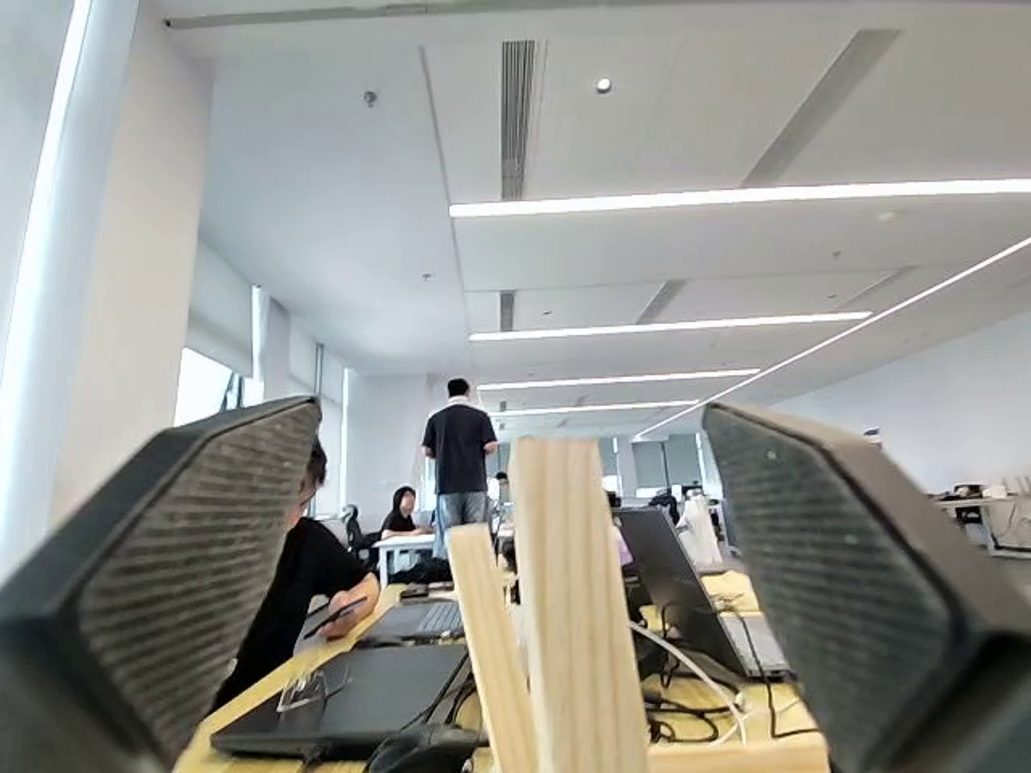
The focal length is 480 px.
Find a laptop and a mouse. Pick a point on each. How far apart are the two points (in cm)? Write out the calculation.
Laptop: at (714, 635), depth ~ 71.5 cm
Mouse: at (424, 748), depth ~ 47.3 cm
Gap in the image plane ~ 38.1 cm
Depth gap = 71.5 - 47.3 = 24.2 cm
Total distance = sqrt(gap in the image plane**2 + depth gap**2) = sqrt(38.1**2 + 24.2**2) = 45.1 cm
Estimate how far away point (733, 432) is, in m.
0.081
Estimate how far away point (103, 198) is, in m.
1.399
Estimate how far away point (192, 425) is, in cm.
6.9
